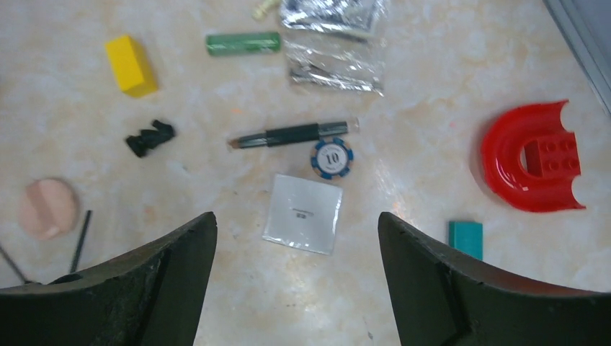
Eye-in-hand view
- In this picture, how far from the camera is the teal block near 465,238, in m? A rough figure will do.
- 0.27 metres
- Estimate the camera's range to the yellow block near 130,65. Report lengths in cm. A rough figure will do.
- 29 centimetres
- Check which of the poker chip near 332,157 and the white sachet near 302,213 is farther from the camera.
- the poker chip
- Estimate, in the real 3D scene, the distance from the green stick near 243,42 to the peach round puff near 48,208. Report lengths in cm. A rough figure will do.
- 25 centimetres
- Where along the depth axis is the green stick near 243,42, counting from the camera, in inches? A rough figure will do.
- 11 inches
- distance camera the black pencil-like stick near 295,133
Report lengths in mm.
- 287 millimetres
